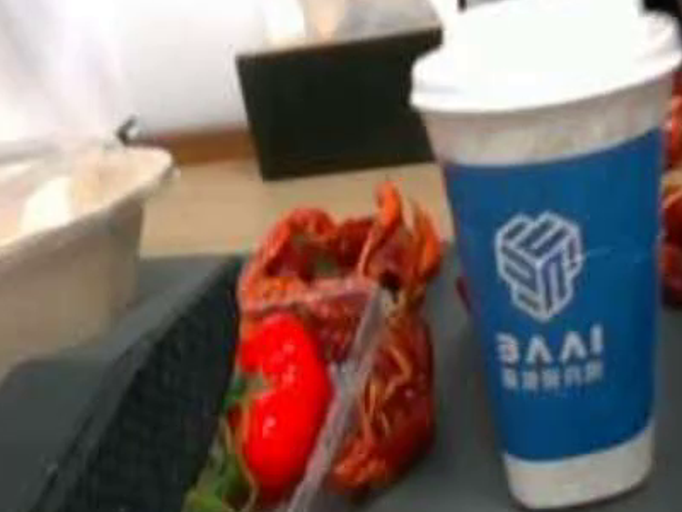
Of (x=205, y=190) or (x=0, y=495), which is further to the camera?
(x=205, y=190)

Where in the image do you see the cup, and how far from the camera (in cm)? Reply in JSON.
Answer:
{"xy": [556, 241], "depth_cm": 24.9}

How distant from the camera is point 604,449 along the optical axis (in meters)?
0.272

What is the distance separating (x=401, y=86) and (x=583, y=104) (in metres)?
0.406

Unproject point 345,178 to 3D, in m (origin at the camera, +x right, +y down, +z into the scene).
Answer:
(0.006, -0.044, 0.651)

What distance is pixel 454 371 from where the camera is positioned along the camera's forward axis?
37.3 centimetres

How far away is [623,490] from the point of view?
279 millimetres

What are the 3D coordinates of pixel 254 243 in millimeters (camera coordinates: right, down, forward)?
(-55, -6, 578)

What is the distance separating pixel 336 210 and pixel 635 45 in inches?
14.46

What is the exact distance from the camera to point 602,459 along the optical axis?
27.3cm

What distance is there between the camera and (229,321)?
0.120 metres

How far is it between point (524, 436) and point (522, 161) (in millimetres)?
77

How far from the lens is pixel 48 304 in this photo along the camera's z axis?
45.7 cm

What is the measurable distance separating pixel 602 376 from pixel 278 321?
0.167 meters

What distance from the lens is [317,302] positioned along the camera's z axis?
1.312 ft

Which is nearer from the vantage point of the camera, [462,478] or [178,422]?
[178,422]

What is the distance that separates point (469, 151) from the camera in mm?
249

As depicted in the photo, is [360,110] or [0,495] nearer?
[0,495]
